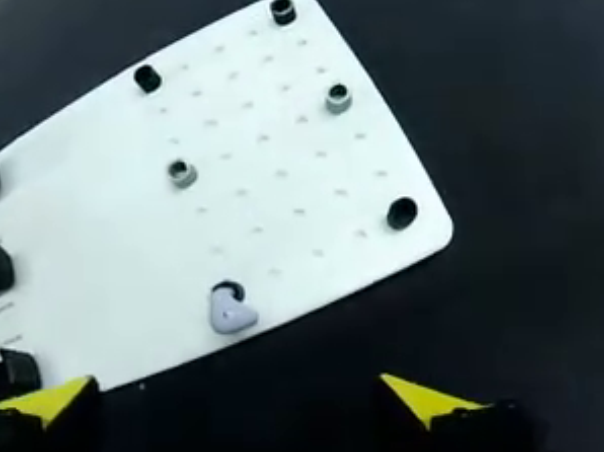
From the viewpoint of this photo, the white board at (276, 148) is 196 mm away.
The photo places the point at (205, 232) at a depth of 191 mm.
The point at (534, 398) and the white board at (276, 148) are 167 mm apart.
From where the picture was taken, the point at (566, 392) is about 162 mm away.
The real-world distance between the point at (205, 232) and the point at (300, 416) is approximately 93 mm.
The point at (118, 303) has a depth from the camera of 188 mm.
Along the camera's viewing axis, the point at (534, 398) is 163 mm out.
